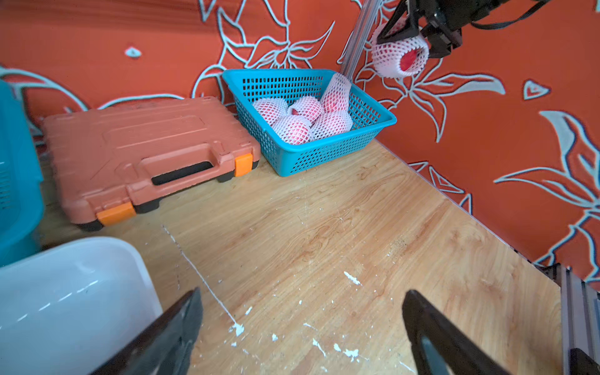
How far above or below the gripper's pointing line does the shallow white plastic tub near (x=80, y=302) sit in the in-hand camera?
down 12.0 cm
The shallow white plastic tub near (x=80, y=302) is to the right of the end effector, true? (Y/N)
N
